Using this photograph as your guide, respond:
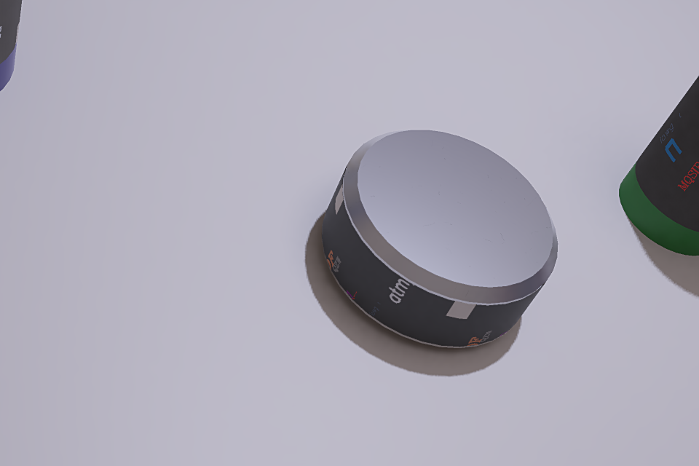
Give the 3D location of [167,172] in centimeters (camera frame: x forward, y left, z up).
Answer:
(39.2, 6.9, 2.3)

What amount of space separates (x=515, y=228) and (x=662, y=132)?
0.109m

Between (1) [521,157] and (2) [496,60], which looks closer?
(1) [521,157]

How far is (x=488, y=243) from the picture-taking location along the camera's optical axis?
0.370 m

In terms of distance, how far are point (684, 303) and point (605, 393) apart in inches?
2.88

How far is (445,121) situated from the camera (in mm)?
468

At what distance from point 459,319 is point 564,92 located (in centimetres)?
19.5

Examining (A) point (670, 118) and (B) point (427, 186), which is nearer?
(B) point (427, 186)

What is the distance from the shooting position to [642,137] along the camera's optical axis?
1.672 feet

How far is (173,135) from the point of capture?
406 millimetres

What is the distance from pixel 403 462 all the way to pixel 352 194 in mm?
95

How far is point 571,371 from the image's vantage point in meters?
0.391

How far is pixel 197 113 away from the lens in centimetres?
41.9

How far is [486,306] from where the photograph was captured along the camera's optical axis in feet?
1.171

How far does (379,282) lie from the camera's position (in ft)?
1.180

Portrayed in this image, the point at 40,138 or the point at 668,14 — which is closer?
the point at 40,138

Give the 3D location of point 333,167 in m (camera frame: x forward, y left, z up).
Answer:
(0.424, 0.007, 0.027)
